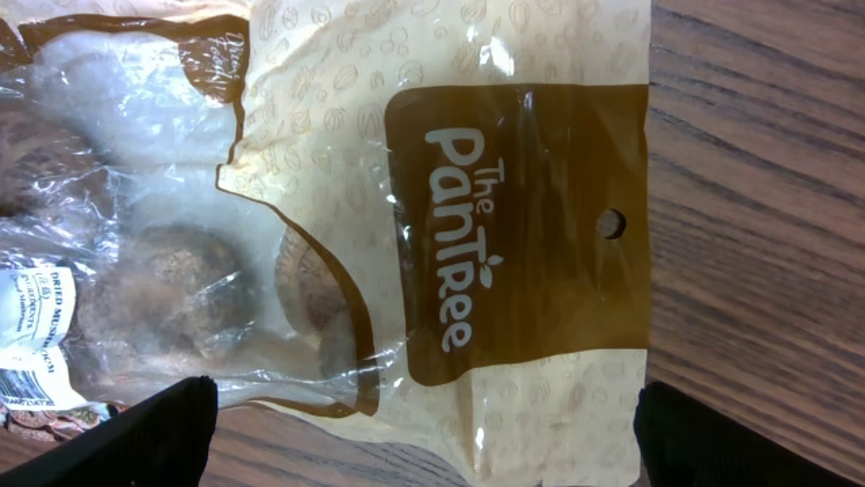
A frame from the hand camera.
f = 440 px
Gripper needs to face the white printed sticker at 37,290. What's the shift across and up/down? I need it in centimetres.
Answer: left by 11.5 centimeters, then up by 0.5 centimeters
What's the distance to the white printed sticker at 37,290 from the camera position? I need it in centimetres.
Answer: approx. 12.7 centimeters
